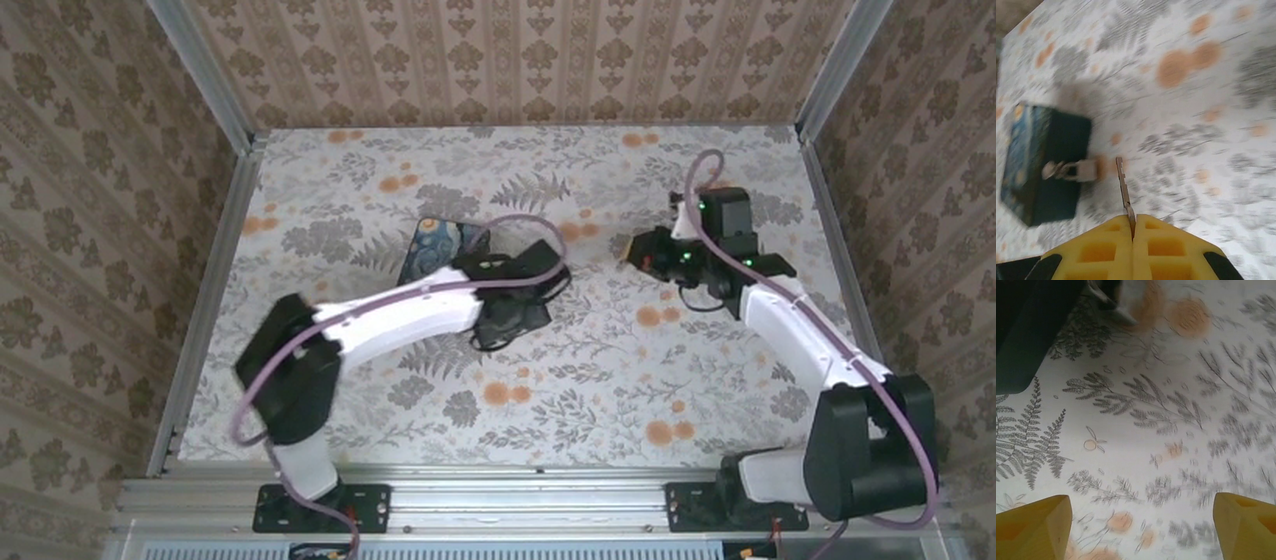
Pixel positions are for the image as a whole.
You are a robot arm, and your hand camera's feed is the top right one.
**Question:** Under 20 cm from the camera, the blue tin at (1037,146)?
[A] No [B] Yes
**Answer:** [A]

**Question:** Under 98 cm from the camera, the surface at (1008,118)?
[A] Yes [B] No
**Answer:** [A]

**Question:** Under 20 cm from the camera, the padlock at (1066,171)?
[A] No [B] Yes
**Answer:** [A]

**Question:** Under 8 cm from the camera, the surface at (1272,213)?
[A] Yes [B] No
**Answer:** [B]

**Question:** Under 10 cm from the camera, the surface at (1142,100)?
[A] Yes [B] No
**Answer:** [B]

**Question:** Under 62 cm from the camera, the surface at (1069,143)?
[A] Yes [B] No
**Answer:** [A]

